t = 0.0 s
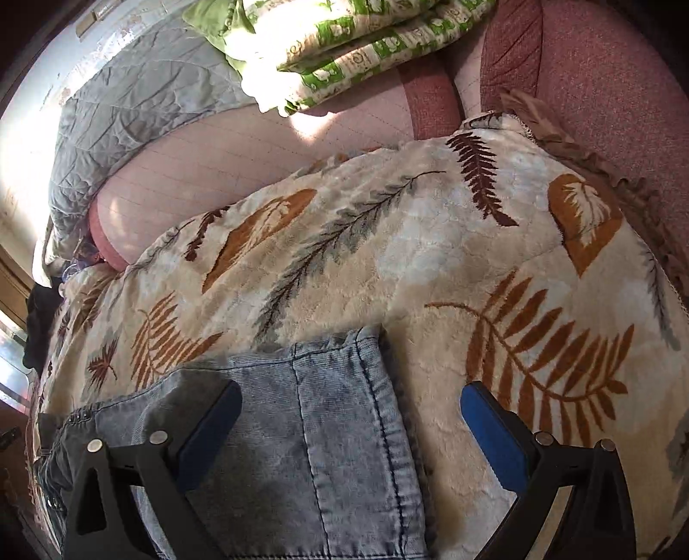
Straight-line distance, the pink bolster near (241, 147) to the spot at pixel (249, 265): nine inches.
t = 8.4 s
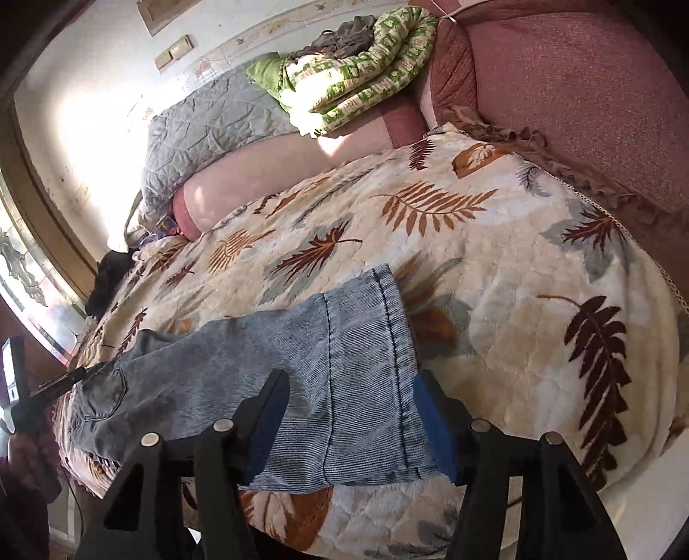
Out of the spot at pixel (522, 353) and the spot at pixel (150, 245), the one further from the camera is the spot at pixel (150, 245).
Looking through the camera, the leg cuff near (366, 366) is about seven inches away.
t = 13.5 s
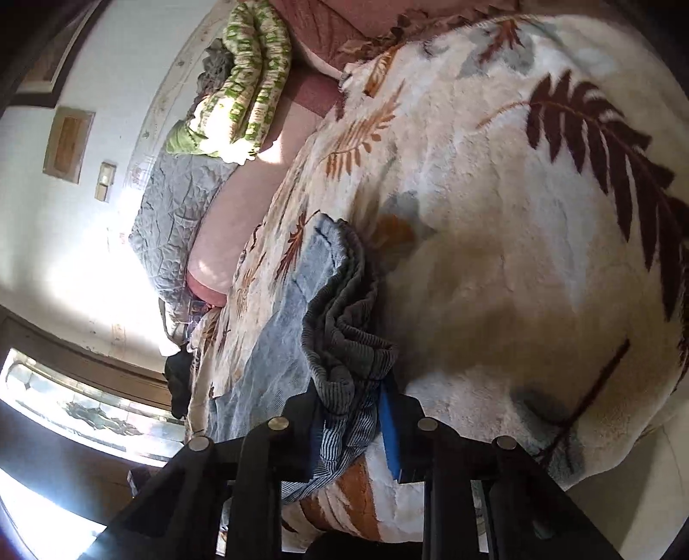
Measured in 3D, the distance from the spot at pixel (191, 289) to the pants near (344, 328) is thirty-six inches.
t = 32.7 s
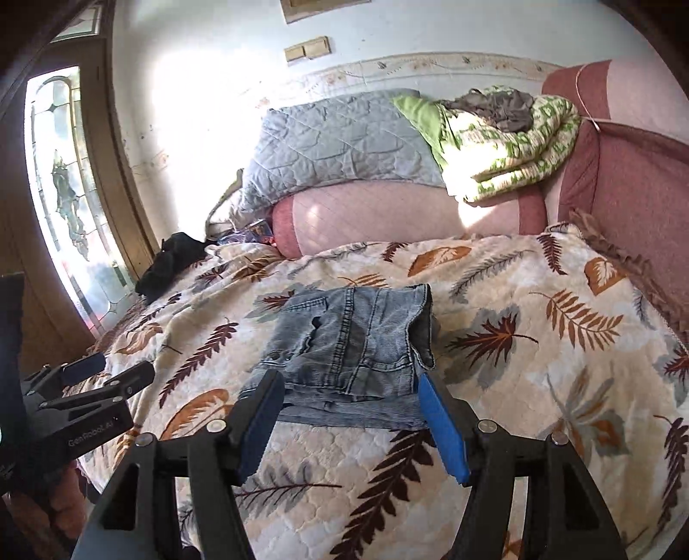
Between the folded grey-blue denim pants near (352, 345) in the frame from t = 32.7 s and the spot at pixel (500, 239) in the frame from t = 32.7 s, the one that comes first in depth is the folded grey-blue denim pants near (352, 345) in the frame from t = 32.7 s.
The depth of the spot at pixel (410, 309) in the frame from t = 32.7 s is thirteen inches.
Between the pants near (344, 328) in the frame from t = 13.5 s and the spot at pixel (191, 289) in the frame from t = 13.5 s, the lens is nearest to the pants near (344, 328) in the frame from t = 13.5 s.
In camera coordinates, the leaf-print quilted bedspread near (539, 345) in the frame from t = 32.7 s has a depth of eleven inches.
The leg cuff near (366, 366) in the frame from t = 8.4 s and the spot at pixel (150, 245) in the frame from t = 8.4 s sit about thirty-seven inches from each other.
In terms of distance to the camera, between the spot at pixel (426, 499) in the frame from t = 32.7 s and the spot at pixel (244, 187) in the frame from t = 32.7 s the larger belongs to the spot at pixel (244, 187) in the frame from t = 32.7 s.
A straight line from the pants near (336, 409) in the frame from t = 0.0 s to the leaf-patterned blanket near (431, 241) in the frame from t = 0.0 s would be six inches long.
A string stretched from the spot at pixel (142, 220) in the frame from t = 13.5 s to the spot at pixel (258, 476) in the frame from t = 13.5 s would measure forty-two inches.
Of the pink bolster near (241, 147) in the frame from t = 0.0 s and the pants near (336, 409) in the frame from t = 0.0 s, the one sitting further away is the pink bolster.
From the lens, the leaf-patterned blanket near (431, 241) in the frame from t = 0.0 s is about eight inches away.
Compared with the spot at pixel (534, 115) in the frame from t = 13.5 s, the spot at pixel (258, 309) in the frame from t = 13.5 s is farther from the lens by thirteen inches.
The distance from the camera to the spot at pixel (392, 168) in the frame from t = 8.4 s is eighteen inches.
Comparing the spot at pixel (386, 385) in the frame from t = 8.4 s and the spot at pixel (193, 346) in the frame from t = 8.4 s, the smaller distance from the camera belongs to the spot at pixel (386, 385) in the frame from t = 8.4 s.
